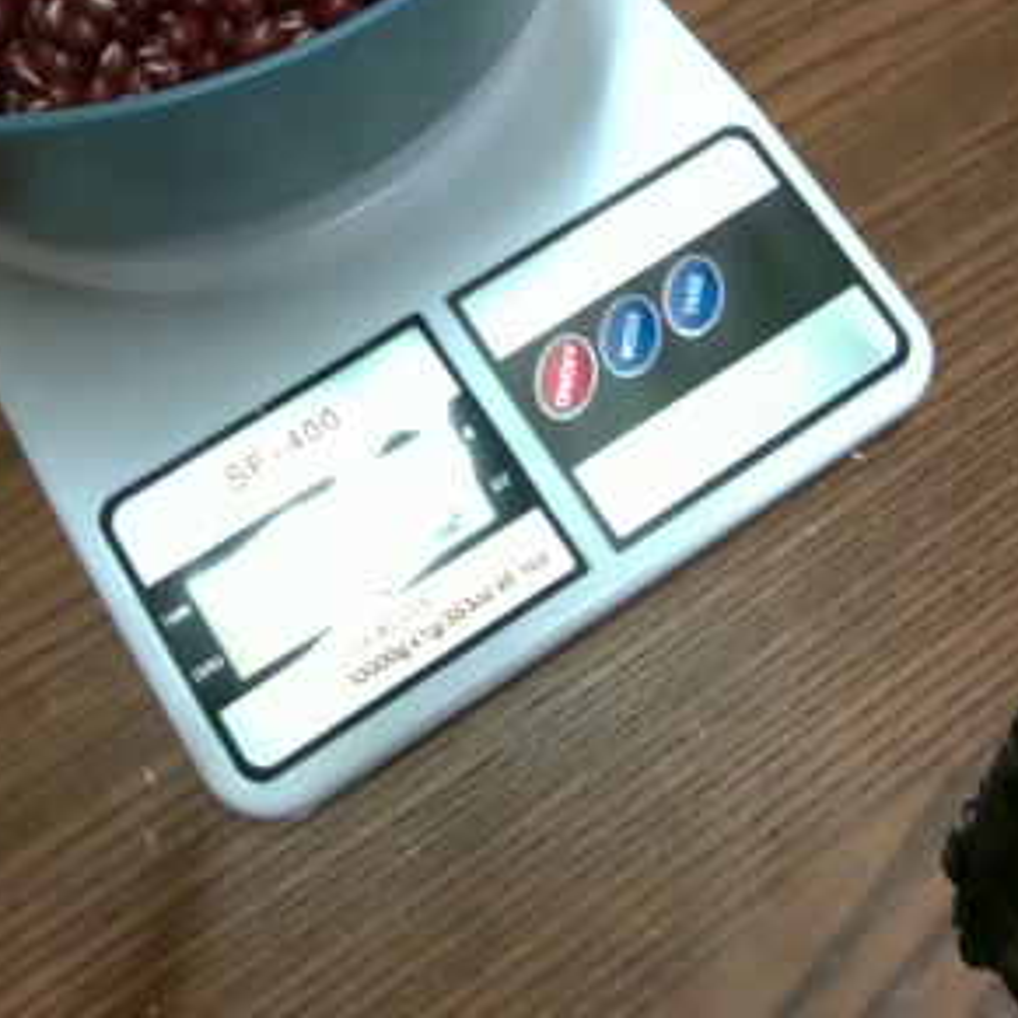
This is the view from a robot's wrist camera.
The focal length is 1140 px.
Is the display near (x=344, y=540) too wide to be grasped by fingers that can open only to 10 cm? (yes/no) Answer: No
Relative to the display near (x=344, y=540), how far left/right, up/down and forward/back is the scale near (x=404, y=411), using the camera's directions? Measure in centimetres. A rough figure will do. Answer: 1 to the right, then 2 up, then 1 forward
